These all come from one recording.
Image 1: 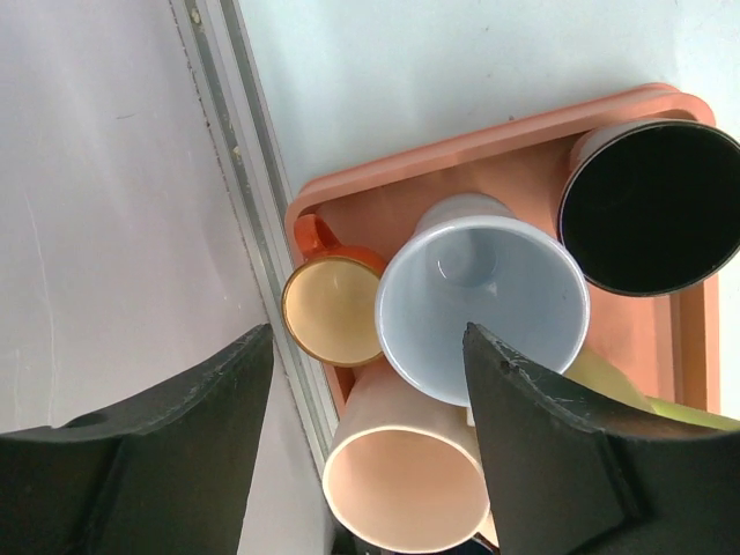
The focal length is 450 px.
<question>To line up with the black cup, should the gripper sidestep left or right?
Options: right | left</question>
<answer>right</answer>
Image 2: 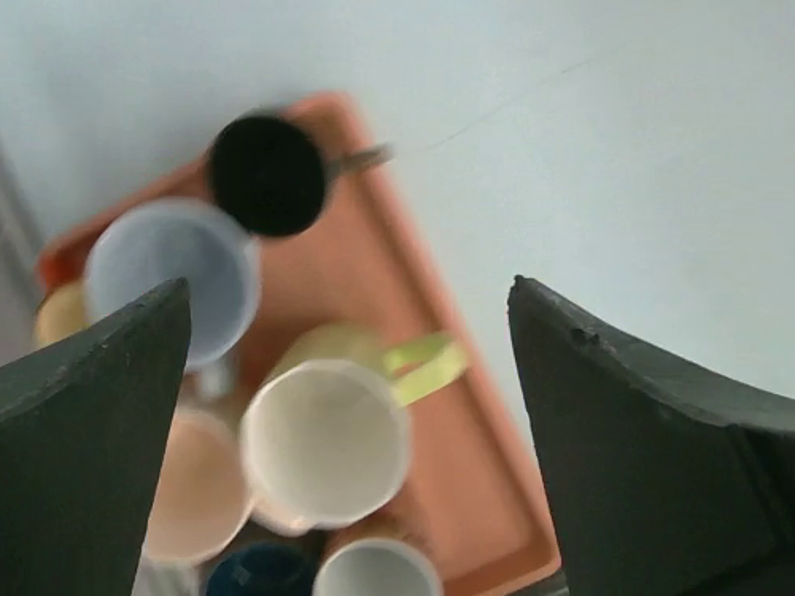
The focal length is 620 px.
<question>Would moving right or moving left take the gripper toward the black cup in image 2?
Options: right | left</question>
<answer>left</answer>
